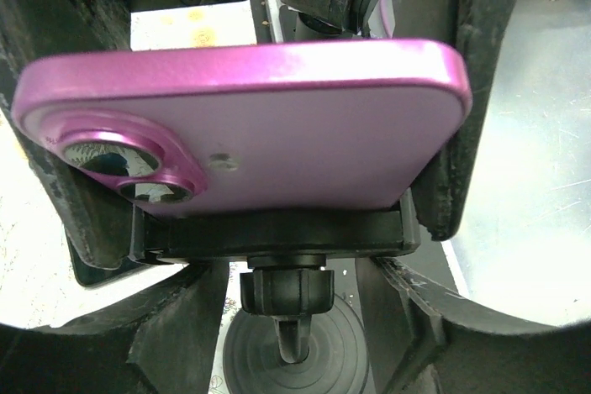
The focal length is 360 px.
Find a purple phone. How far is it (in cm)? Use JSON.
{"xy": [240, 128], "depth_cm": 5.6}
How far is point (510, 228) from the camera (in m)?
0.36
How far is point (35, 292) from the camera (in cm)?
29.3
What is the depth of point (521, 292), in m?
0.33
